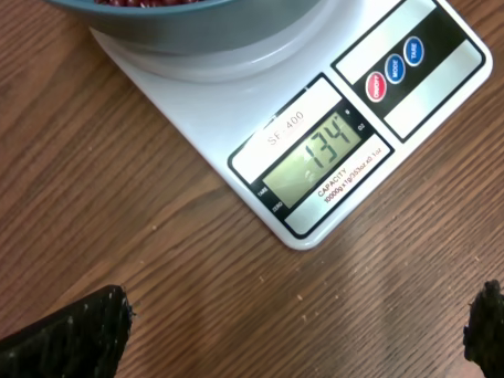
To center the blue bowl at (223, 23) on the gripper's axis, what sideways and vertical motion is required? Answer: Left: 1.0 inches and up: 2.6 inches.
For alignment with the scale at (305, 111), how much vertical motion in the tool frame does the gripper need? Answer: Up: 0.9 inches.
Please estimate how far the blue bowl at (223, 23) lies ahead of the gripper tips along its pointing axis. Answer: 2.3 inches.
